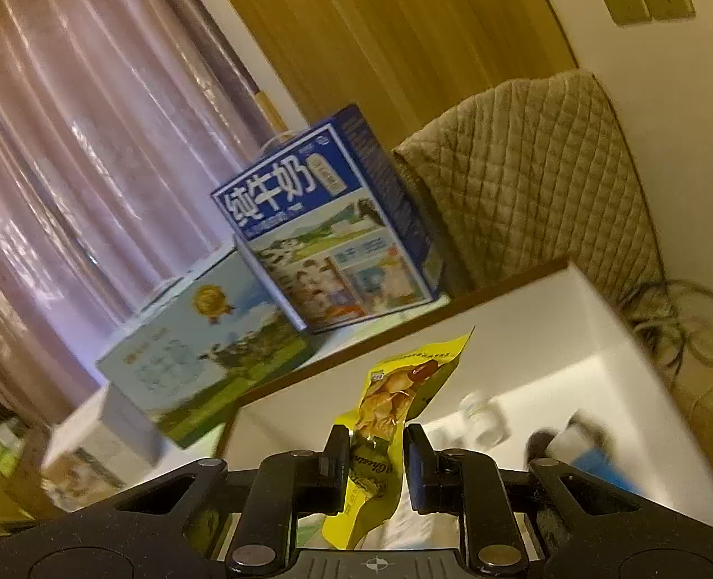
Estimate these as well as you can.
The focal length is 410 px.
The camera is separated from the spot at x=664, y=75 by 18.0 inches.
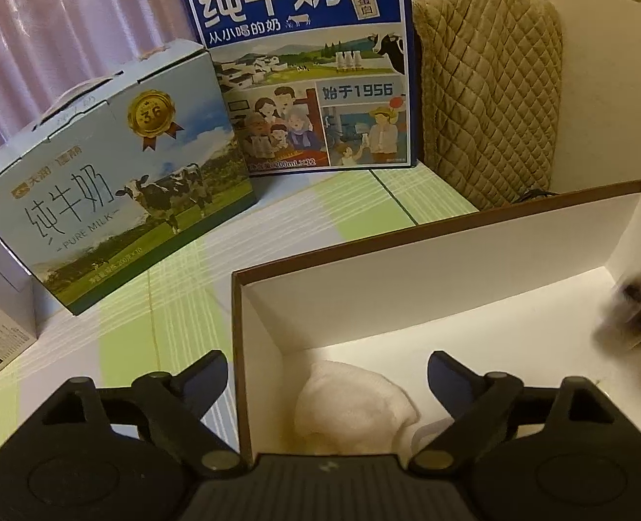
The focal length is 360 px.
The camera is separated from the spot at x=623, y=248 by 10.3 inches.
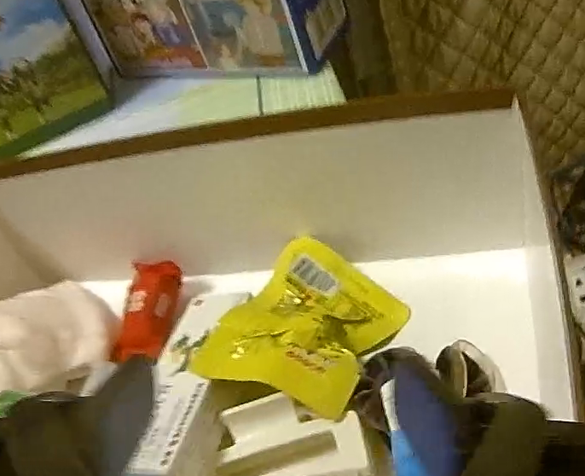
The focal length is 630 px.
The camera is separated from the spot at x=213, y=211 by 14.4 inches.
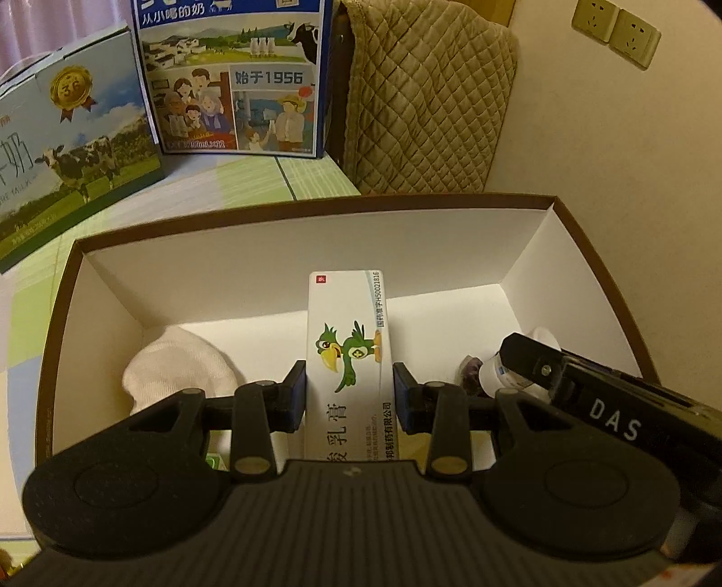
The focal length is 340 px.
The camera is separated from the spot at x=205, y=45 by 10.4 inches.
